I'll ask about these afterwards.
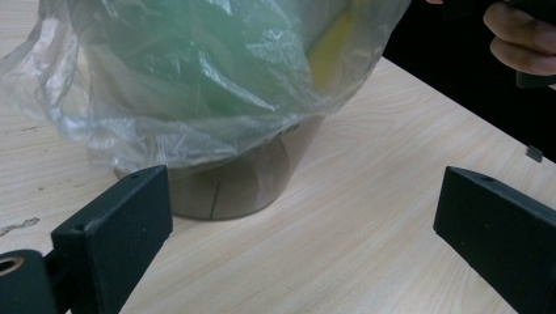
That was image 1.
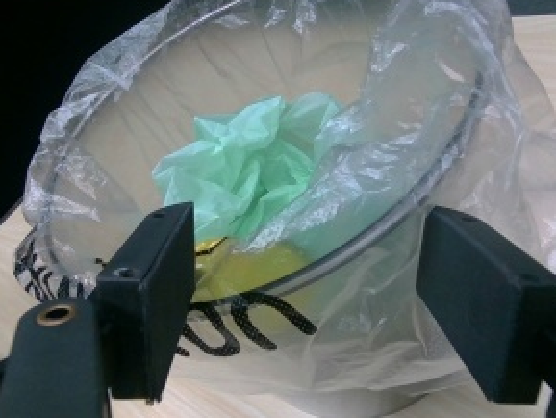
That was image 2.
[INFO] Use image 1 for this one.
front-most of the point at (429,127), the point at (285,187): the point at (285,187)
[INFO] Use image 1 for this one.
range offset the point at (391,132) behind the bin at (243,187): 0.18 m
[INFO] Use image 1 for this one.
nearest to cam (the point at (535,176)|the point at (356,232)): the point at (356,232)
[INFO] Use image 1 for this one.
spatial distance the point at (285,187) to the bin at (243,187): 0.06 m
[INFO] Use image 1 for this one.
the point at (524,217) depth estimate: 0.07 m
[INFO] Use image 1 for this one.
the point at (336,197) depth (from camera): 0.24 m
